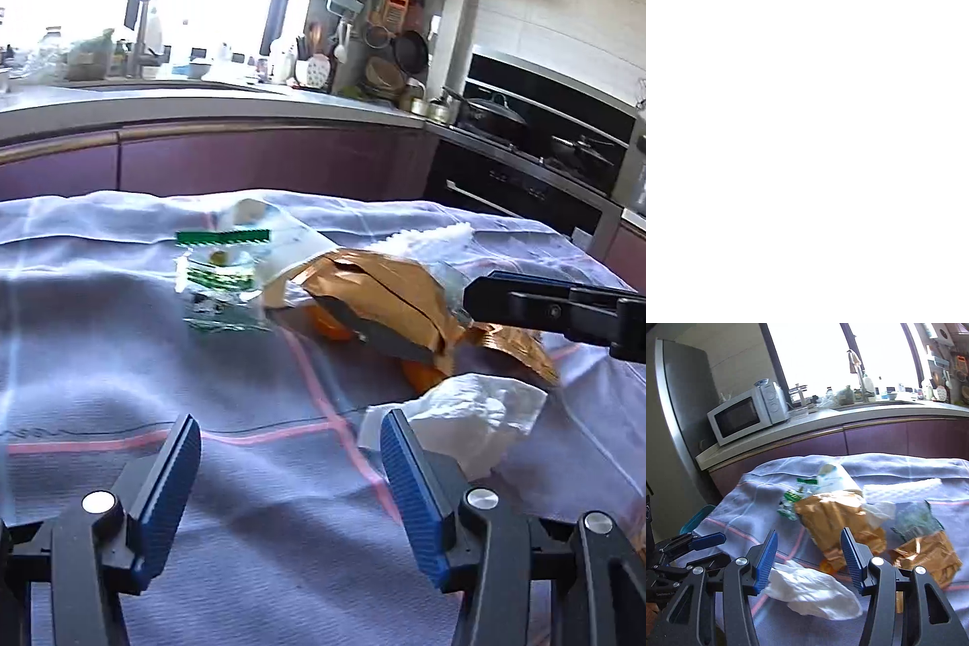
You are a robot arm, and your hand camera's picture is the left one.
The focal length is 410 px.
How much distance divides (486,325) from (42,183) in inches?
23.29

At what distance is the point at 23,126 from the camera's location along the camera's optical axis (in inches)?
15.79

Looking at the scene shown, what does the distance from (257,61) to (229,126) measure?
102.1cm

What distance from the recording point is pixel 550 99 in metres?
1.561

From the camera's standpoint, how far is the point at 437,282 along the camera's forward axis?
0.273 m

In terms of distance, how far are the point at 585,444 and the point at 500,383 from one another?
0.096 m

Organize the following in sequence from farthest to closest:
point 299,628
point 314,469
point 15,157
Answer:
1. point 15,157
2. point 314,469
3. point 299,628

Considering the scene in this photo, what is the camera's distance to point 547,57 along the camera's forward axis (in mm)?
1536

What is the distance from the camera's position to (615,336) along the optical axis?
10.9cm

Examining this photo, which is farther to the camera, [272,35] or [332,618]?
[272,35]

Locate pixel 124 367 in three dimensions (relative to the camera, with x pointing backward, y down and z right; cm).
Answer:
(-19.9, 2.4, -10.4)

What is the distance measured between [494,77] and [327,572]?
221.0 centimetres

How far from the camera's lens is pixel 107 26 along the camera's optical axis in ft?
2.484

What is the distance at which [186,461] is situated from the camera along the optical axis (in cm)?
10.2

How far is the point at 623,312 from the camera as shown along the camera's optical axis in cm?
10.5

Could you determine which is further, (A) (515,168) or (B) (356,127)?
(A) (515,168)

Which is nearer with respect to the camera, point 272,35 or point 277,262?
point 277,262

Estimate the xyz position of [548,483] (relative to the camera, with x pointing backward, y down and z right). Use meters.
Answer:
(-0.200, 0.092, 0.131)

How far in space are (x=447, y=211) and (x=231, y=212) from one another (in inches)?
15.07

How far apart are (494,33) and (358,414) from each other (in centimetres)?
229.1

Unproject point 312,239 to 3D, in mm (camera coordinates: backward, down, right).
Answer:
(-290, -60, -7)

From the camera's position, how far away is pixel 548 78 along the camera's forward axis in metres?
1.537

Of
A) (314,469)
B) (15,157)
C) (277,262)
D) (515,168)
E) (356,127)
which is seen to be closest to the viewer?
(314,469)
